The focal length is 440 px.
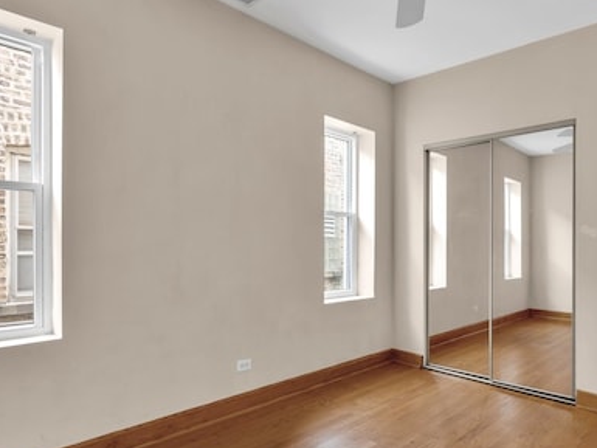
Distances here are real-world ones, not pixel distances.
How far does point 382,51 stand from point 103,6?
2.28 metres

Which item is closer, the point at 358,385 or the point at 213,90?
the point at 213,90

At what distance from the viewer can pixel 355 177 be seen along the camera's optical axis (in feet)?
14.9

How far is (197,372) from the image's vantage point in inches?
117

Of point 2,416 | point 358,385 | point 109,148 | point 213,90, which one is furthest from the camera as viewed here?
point 358,385

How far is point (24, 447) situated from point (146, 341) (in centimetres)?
80

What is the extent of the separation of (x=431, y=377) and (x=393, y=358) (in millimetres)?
598

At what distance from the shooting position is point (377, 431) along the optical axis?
9.32 feet

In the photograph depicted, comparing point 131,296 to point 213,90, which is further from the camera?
point 213,90

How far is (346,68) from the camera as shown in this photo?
14.0 feet

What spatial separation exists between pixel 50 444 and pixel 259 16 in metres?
3.13

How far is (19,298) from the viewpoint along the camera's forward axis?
2441mm

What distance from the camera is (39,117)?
8.43 feet

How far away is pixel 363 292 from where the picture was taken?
4.45m

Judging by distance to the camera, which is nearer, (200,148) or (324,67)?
(200,148)

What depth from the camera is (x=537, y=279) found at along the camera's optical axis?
3.77m

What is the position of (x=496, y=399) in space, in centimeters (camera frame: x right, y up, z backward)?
(164, -144, -343)

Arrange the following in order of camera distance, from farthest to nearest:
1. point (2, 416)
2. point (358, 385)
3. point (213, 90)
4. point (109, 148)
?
point (358, 385)
point (213, 90)
point (109, 148)
point (2, 416)

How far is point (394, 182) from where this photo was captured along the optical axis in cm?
470

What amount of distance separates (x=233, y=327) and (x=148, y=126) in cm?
150

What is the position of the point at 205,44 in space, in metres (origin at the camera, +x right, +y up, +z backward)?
(-0.63, 1.23, -3.15)

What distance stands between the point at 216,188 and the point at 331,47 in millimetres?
1728

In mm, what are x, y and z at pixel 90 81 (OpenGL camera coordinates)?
(-1182, 807, -2630)
